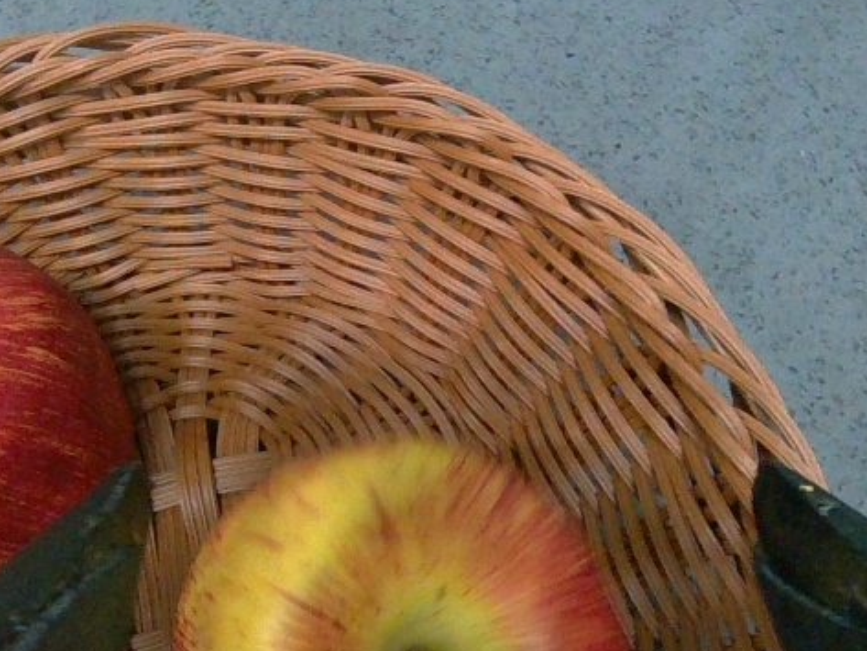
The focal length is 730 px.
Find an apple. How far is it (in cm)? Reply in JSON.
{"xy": [404, 602], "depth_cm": 9.8}
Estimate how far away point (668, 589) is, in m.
0.139
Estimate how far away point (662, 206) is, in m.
0.232
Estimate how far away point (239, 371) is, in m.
0.185
